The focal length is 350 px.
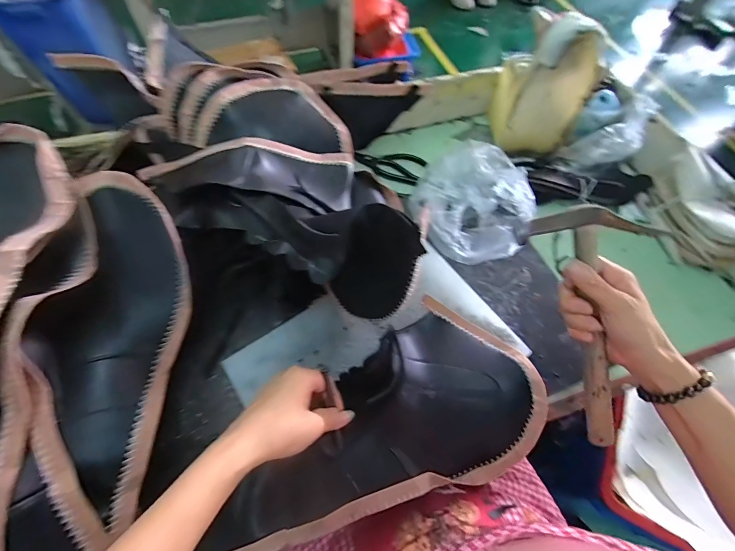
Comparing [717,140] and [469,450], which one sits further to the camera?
[717,140]

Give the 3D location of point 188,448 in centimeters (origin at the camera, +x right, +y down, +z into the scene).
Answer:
(-19.6, 18.9, 37.7)

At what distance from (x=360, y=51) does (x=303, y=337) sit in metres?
1.615

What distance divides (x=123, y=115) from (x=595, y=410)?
0.782 meters

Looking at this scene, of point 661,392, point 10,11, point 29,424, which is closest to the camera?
point 29,424

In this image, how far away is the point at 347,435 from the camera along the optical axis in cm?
34.5

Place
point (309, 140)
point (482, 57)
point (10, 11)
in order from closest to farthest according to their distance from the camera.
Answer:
1. point (309, 140)
2. point (10, 11)
3. point (482, 57)

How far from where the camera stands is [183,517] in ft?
0.745

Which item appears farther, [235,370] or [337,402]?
[235,370]

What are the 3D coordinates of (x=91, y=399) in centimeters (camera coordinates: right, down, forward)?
(-26.1, 11.8, 32.7)

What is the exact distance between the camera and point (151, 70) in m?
0.480

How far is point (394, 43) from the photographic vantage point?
165.4cm

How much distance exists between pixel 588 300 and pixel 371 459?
0.865ft

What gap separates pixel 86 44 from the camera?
1.142m

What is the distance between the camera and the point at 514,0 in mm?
2075

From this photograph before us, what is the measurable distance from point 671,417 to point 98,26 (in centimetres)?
177.7

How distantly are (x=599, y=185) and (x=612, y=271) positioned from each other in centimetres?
29.7

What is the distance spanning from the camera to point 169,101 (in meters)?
0.441

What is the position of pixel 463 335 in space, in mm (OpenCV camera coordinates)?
(114, 71, 407)

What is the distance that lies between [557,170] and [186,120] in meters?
0.586

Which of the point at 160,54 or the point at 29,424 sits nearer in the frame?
the point at 29,424

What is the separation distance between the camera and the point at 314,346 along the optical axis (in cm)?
40.6

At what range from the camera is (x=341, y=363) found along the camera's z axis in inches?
15.71
